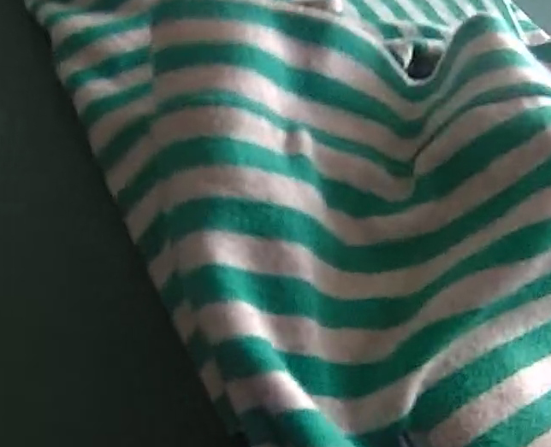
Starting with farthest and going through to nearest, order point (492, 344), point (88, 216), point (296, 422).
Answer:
point (88, 216) → point (492, 344) → point (296, 422)

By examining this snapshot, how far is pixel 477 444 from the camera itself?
14.9 cm

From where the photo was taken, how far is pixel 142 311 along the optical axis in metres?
0.190

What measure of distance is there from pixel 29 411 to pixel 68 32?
0.494 feet

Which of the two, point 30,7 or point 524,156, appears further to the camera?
point 30,7

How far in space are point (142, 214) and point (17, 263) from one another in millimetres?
43

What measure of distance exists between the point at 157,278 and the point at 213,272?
0.039m

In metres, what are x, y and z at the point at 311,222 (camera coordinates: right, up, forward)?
(0.010, 0.000, 0.178)

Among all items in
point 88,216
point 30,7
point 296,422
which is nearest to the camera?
point 296,422

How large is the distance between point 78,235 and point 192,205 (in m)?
0.053

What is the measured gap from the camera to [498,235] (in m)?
0.175

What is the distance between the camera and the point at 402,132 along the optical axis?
20.5cm

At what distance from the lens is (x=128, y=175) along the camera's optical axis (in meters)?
0.206

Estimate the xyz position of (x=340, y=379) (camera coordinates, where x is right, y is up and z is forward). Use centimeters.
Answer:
(1.6, -3.9, 15.9)

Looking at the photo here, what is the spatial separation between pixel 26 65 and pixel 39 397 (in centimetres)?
14.3

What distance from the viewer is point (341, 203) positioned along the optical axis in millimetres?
188

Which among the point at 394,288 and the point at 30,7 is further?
the point at 30,7

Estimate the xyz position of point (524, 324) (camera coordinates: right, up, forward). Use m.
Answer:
(0.070, -0.027, 0.168)

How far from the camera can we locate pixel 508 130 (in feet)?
0.602

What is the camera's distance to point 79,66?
0.236 meters

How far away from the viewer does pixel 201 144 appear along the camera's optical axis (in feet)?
0.571

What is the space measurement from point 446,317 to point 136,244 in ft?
0.325
